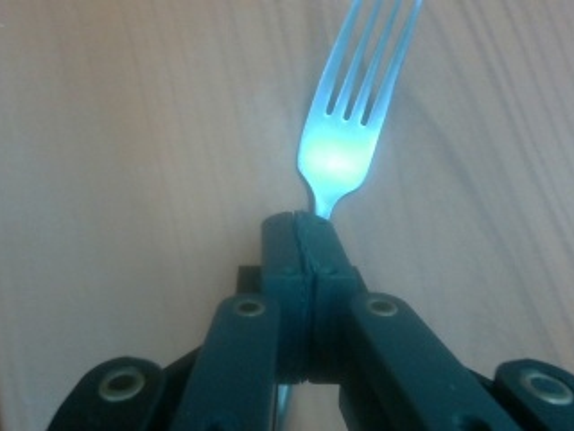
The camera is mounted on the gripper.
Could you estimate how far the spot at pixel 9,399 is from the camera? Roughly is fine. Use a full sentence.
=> The estimated depth of the spot at pixel 9,399 from the camera is 11 centimetres.
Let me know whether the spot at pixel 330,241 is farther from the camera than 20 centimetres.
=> No.
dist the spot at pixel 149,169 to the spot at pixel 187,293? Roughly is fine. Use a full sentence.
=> From the spot at pixel 149,169 to the spot at pixel 187,293 it is 4 centimetres.
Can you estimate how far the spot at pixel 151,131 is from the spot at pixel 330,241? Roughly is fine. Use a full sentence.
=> The 3D distance between the spot at pixel 330,241 and the spot at pixel 151,131 comes to 7 centimetres.
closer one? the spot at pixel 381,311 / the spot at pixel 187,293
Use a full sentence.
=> The spot at pixel 381,311 and the spot at pixel 187,293 differ in depth, and the closer of them is the spot at pixel 381,311.
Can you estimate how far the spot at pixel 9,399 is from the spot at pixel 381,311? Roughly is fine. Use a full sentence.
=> In the real scene, the spot at pixel 381,311 and the spot at pixel 9,399 are separated by 11 centimetres, point to point.
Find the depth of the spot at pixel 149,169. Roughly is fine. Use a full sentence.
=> The distance between the lens and the spot at pixel 149,169 is 12 centimetres.
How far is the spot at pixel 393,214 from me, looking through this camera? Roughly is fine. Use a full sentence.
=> The spot at pixel 393,214 appears at a camera distance of 13 centimetres.
